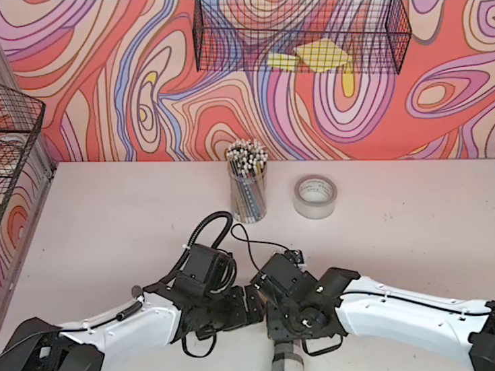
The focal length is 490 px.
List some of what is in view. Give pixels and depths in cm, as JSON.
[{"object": "metal pencil cup", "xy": [246, 158], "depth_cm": 98.5}]
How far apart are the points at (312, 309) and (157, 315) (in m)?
0.198
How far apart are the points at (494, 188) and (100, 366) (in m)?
1.049
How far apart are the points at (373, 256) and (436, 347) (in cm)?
53.1
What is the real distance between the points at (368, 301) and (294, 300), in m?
0.122
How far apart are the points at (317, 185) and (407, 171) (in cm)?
25.3
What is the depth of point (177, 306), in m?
0.648
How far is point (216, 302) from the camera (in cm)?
79.4
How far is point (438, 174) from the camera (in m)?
1.224
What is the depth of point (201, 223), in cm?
75.6
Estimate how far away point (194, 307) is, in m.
0.682
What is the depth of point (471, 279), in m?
1.031
